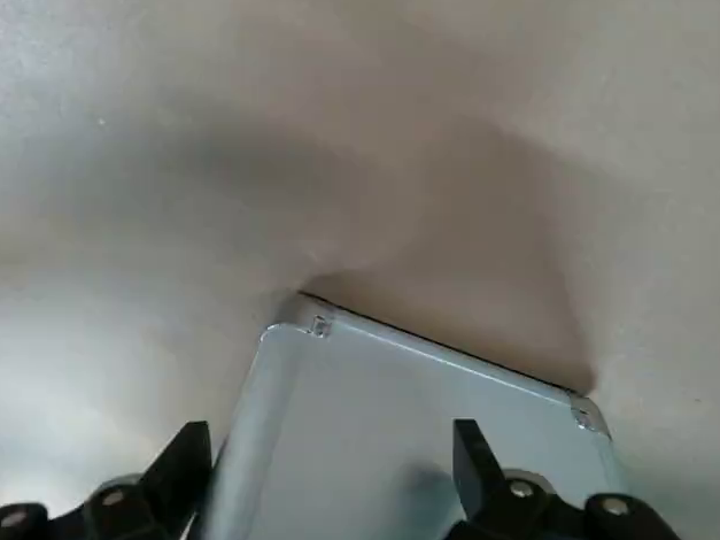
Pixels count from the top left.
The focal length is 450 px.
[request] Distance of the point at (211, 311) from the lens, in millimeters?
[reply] Roughly 210mm from the viewpoint.
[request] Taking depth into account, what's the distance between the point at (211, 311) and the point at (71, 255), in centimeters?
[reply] Straight line: 6.6cm.
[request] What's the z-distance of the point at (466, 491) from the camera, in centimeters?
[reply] That's 12.0cm.
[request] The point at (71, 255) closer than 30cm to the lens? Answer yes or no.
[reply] yes
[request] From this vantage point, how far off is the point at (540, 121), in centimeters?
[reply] That's 13.3cm.
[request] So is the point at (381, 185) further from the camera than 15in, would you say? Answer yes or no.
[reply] no
